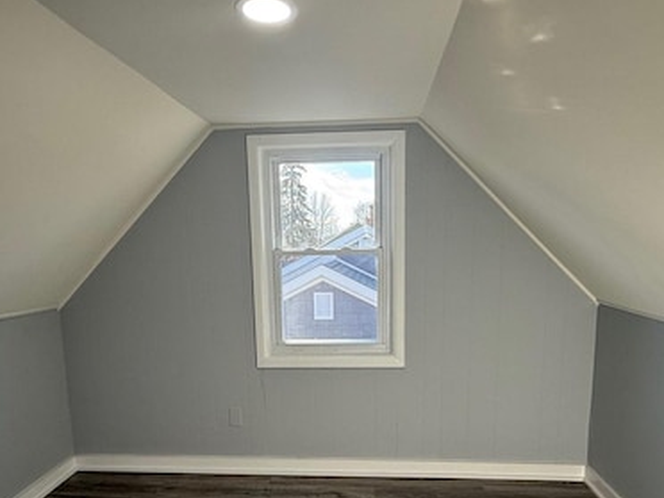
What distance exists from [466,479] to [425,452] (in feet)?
0.94

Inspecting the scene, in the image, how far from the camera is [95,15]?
1.44m

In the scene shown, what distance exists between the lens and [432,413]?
2.74 metres

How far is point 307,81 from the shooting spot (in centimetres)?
207

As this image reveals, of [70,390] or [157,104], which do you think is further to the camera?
[70,390]

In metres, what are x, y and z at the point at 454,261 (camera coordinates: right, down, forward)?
(0.69, 0.09, 2.72)

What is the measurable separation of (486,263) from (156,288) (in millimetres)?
1920

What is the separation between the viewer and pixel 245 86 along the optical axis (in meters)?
2.13

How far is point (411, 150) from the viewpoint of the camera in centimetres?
273

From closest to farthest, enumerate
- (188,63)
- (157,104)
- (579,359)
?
(188,63), (157,104), (579,359)

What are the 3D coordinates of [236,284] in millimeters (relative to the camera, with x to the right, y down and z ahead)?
(-556, 225, 2830)

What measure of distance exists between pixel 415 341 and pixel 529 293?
2.28ft

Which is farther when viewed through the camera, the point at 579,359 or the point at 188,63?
the point at 579,359

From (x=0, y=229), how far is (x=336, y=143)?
163 cm

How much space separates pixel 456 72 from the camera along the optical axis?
177cm

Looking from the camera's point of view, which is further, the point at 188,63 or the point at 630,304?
the point at 630,304

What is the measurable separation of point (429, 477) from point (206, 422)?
4.58ft

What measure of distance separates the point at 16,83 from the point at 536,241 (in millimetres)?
2411

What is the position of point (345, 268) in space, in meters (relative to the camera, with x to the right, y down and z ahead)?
(0.08, 0.13, 2.89)

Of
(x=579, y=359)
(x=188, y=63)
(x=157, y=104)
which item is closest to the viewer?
(x=188, y=63)

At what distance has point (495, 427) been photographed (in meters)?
2.71

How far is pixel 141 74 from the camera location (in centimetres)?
190

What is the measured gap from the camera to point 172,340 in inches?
113
